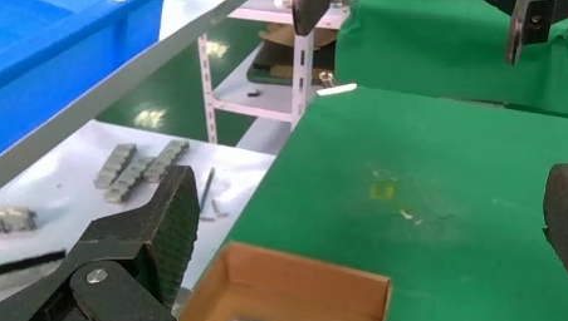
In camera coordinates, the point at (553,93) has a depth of 134.7 centimetres.
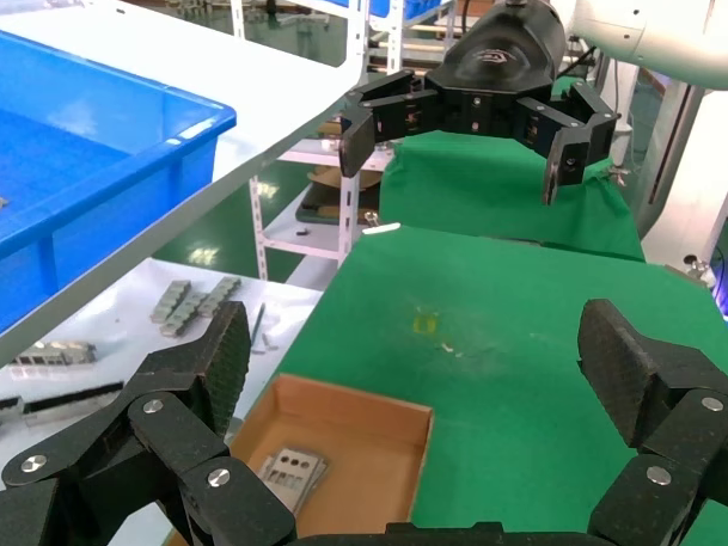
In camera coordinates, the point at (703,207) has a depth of 177.5 centimetres.
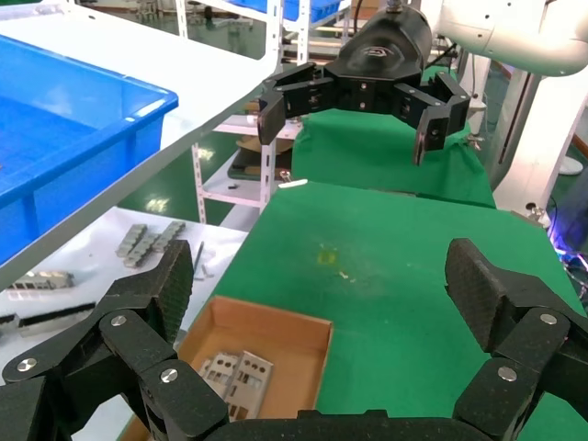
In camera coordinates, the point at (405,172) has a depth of 143.6 centimetres.
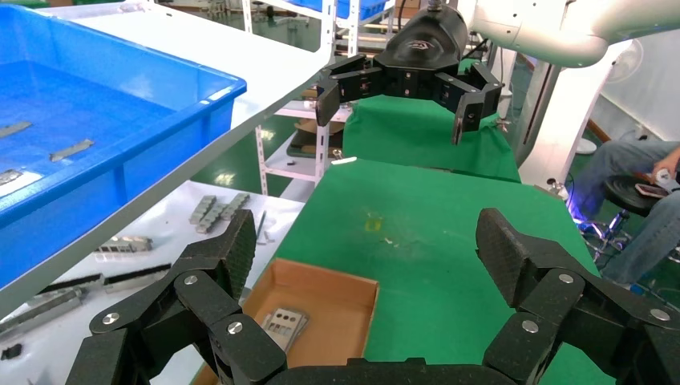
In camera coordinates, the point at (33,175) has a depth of 31.3 centimetres.
